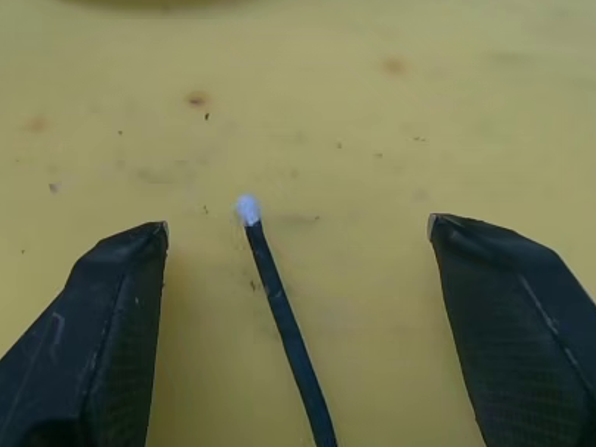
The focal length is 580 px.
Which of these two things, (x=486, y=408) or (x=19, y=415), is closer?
(x=19, y=415)

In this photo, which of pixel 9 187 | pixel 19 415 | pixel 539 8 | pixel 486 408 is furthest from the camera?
pixel 539 8

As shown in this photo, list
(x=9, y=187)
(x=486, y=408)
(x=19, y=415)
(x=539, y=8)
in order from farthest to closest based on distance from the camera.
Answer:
(x=539, y=8) > (x=9, y=187) > (x=486, y=408) > (x=19, y=415)

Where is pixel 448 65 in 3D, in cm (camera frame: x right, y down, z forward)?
(3.8, -4.1, 14.8)

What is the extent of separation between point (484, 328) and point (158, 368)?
1.98 inches

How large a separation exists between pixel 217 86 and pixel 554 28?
3.81 inches

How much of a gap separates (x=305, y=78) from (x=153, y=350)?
0.08 m

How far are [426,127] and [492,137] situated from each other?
1.5cm

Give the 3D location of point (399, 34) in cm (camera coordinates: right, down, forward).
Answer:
(2.7, -5.1, 15.5)

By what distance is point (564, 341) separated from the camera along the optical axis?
0.218 feet

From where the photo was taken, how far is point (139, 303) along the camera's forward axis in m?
0.08

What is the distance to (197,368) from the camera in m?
0.09

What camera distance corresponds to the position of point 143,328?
0.258 ft

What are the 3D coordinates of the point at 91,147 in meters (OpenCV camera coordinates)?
(-0.045, -0.016, 0.121)

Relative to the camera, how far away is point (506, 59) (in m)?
0.15

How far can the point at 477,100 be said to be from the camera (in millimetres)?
140

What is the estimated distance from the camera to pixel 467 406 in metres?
0.09

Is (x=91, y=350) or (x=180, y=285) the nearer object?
(x=91, y=350)

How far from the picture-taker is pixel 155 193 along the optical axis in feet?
0.38

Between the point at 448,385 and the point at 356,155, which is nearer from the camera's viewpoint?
the point at 448,385

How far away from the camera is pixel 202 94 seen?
5.27 inches

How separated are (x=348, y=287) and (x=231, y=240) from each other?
23 mm

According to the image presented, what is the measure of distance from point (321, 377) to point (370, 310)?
15 mm
